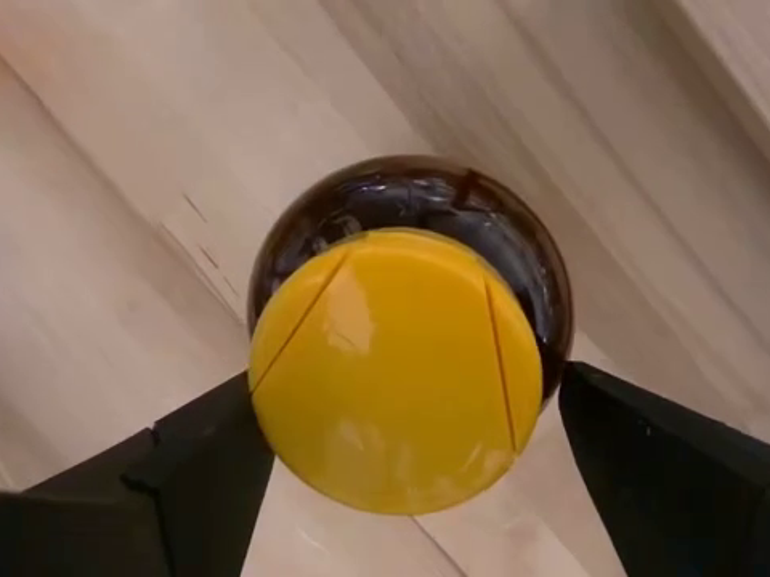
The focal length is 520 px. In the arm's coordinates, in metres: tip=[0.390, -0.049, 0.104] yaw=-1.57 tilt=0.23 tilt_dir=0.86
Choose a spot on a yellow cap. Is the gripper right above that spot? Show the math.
Yellow cap: pixel (398, 369)
Where the gripper would land: (429, 380)
Offset right in the image: about -0.003 m
Offset up in the image: about 0.013 m
Image right, in the arm's axes = (cos(yaw), sin(yaw)) = (cos(-1.57), sin(-1.57)) = (0.001, -1.000)
Image up, in the arm's axes = (-sin(yaw), cos(yaw)) = (1.000, 0.001)
Move = offset right * image right + offset up * image up = -0.003 * (0.001, -1.000) + 0.013 * (1.000, 0.001) = (0.013, 0.003) m
Target = tip + move = (0.390, -0.049) + (0.013, 0.003) = (0.403, -0.046) m
Distance to move = sqrt(0.013^2 + 0.003^2) = 0.013 m
Lined up (within 0.02 m)? 0.013 < 0.02, so yes
